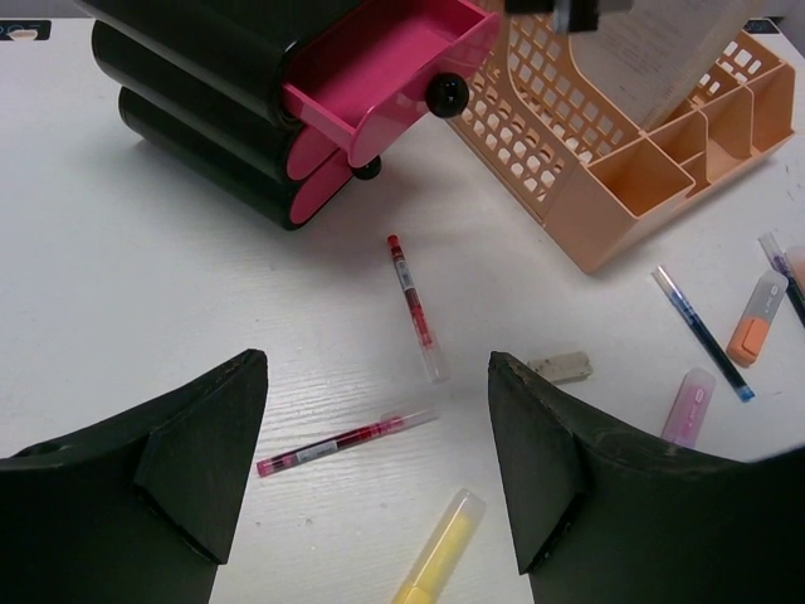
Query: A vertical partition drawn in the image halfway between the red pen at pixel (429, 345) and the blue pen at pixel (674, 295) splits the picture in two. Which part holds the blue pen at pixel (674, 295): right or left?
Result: right
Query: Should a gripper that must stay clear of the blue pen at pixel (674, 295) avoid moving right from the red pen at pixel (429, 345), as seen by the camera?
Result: yes
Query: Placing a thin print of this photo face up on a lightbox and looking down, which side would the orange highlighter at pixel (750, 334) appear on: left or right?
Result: right
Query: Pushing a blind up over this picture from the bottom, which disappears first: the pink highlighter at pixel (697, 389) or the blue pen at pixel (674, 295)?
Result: the pink highlighter
